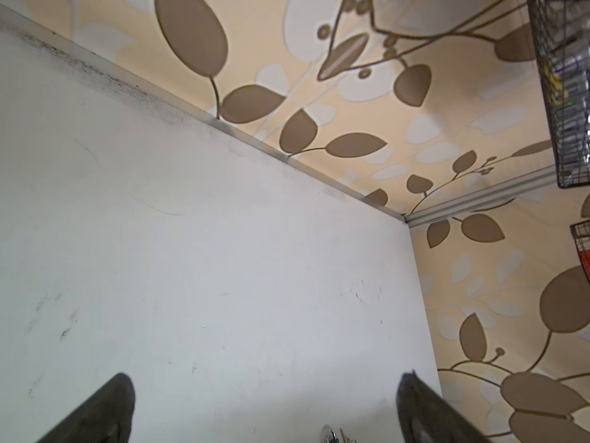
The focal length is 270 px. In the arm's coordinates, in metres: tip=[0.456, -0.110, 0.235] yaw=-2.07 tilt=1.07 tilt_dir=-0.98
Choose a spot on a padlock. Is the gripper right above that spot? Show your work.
Padlock: pixel (332, 442)
Going straight down, the gripper lands at: (112, 378)
Offset right in the image ≈ 0.306 m
Offset up in the image ≈ -0.086 m
Image right, in the arm's axes = (cos(yaw), sin(yaw)) = (cos(-2.07), sin(-2.07)) = (-0.479, -0.878)
Image up, in the arm's axes = (-sin(yaw), cos(yaw)) = (0.878, -0.479)
Move = offset right × image right + offset up × image up = 0.306 × (-0.479, -0.878) + (-0.086) × (0.878, -0.479) = (-0.222, -0.227) m
Goal = tip + move = (0.456, -0.110) + (-0.222, -0.227) = (0.234, -0.337) m
Length of the move = √((-0.222)² + (-0.227)²) = 0.318 m
Lined up (within 0.02 m)? 0.318 ≥ 0.02, so no
